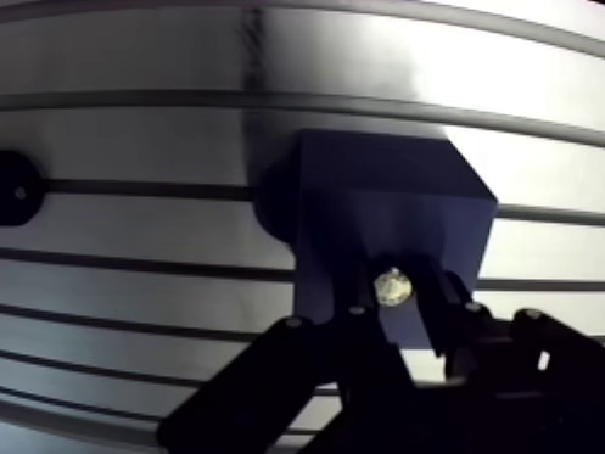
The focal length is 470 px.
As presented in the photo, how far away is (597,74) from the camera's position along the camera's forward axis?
0.661 feet

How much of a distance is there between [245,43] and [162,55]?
4.0 centimetres

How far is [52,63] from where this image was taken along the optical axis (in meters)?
0.205

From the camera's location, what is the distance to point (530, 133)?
0.738 feet

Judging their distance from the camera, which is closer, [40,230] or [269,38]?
[269,38]

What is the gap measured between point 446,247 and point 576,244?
13.7 cm

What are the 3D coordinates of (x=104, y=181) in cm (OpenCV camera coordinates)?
(-11.2, -2.5, 24.5)

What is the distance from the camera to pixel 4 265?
10.55 inches

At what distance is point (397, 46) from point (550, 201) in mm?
124

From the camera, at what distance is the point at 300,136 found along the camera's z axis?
0.738ft

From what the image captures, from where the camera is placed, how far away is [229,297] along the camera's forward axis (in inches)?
10.79

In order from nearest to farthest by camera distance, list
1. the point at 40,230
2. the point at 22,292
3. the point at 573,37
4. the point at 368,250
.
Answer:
the point at 368,250, the point at 573,37, the point at 40,230, the point at 22,292

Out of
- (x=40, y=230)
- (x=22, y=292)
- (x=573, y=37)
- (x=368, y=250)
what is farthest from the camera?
(x=22, y=292)

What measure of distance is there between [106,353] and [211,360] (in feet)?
0.255

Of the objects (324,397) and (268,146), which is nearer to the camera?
(268,146)

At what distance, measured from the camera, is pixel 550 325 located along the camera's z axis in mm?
122

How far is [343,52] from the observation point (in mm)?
204

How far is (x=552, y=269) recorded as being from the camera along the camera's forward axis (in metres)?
0.262

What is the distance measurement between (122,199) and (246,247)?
7.4 centimetres

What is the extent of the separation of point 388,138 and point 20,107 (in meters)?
0.199

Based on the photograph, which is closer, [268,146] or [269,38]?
[269,38]

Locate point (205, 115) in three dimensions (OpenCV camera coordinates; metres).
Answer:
(-0.048, -0.055, 0.220)

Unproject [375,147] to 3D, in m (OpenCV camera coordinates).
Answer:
(0.032, -0.035, 0.204)
